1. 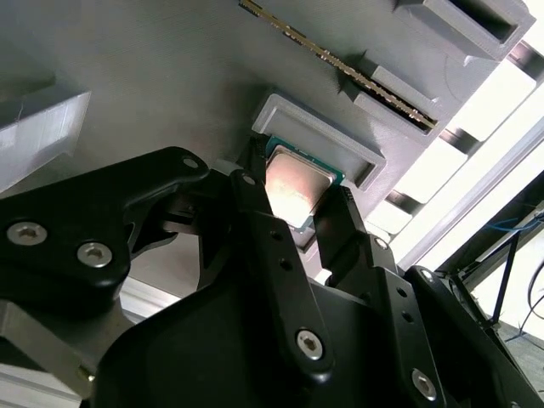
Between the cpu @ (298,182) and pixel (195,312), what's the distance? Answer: 9.4 centimetres
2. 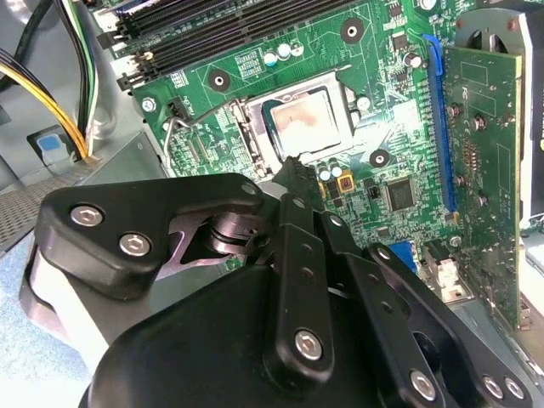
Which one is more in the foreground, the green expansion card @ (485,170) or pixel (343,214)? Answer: the green expansion card @ (485,170)
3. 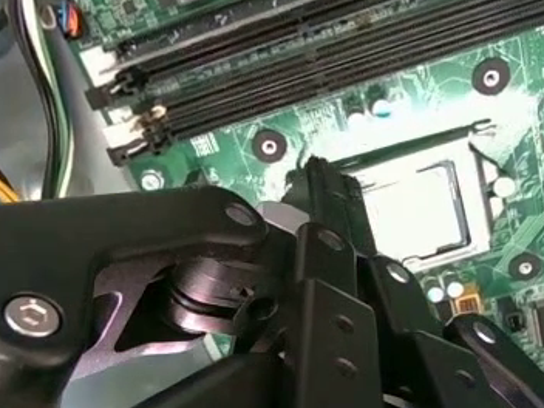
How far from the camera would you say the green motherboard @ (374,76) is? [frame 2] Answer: 18.5 centimetres
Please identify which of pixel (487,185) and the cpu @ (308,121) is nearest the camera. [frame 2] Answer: pixel (487,185)
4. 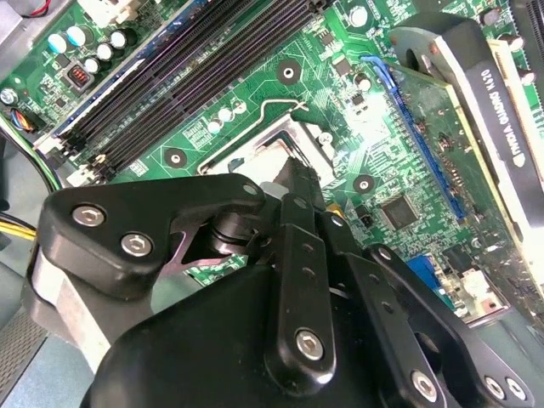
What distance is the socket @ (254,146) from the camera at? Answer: 17.7 centimetres
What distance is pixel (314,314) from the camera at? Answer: 7.2 centimetres
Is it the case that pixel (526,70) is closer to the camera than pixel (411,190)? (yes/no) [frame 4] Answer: yes
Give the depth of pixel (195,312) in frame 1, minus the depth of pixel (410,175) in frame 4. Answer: -12.4 centimetres
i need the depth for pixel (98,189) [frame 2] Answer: 8.2 centimetres
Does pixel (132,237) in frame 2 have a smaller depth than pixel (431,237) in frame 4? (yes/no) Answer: yes
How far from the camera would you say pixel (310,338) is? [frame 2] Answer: 6.6 centimetres
